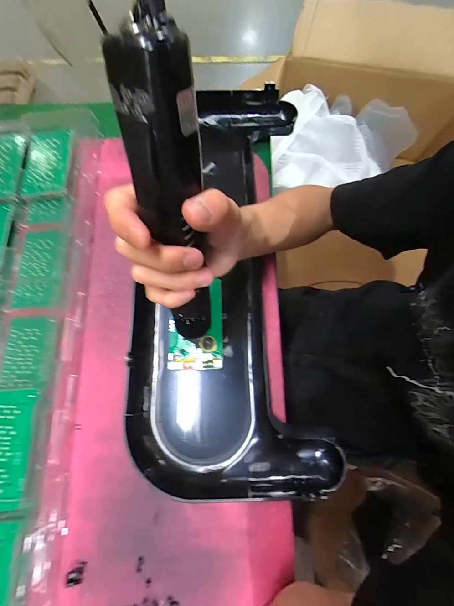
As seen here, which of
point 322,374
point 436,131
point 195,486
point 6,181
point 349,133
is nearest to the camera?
point 195,486

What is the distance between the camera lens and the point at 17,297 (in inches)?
13.33

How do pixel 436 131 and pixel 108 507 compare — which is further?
pixel 436 131

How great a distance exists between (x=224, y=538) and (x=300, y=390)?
0.262 m

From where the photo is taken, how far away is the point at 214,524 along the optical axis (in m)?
0.277

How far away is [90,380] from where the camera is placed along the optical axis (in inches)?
12.48

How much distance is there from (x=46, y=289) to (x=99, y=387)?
0.441 feet

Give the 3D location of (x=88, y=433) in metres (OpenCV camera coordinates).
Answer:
(-0.149, 0.141, 0.302)

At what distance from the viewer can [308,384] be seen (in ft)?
1.583

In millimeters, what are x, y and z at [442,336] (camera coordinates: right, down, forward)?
(225, 36, 292)

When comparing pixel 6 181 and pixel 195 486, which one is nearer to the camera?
pixel 195 486

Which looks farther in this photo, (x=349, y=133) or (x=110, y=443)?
(x=349, y=133)

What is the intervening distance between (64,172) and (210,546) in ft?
1.519

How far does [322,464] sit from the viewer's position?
0.273 meters

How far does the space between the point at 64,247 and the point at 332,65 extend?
3.048 feet

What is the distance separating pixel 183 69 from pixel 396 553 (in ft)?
3.704

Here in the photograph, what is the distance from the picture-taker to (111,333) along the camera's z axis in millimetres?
332

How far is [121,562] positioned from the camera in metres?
0.267

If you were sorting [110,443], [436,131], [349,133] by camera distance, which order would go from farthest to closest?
[436,131] > [349,133] > [110,443]

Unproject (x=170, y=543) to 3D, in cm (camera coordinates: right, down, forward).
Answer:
(-5.5, 23.3, 27.2)

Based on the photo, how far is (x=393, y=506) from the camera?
815mm

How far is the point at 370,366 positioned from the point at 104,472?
0.405 meters

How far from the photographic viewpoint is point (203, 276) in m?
0.188
